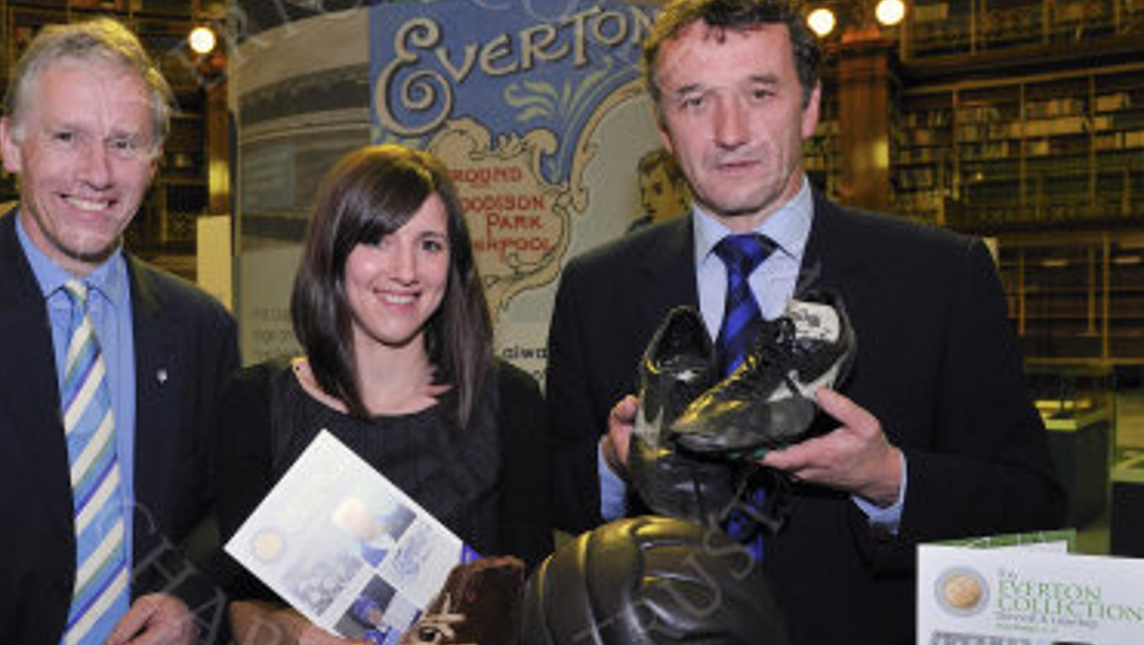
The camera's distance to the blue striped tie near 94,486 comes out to 7.8 ft.
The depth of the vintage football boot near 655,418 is 6.5 ft.
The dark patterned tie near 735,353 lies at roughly 7.2 ft from the camera.
